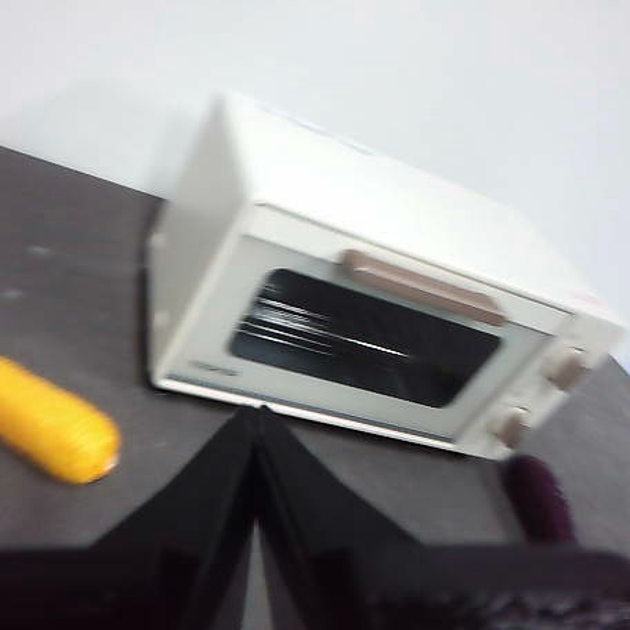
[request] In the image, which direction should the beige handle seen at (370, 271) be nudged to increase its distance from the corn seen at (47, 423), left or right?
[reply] Right.
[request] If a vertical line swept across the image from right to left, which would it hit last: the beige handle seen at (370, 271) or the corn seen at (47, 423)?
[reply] The corn.
